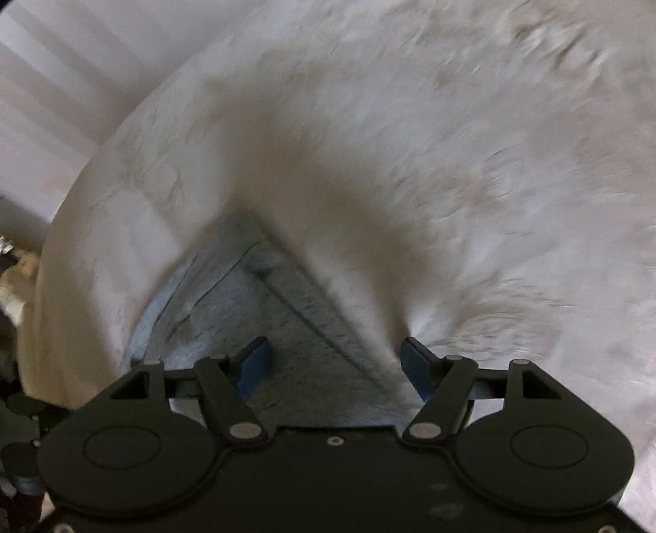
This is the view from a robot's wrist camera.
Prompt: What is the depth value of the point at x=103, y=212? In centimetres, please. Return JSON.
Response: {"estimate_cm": 31.9}

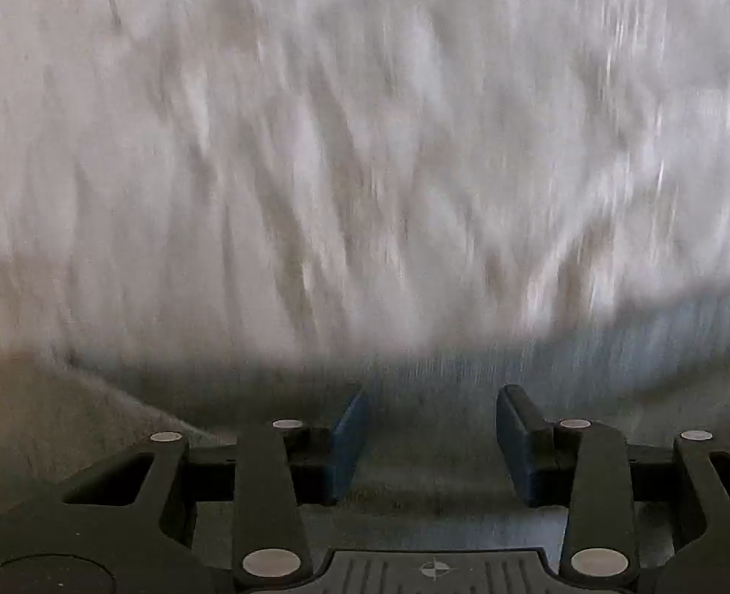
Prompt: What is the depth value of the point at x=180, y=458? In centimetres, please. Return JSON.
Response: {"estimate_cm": 9.0}

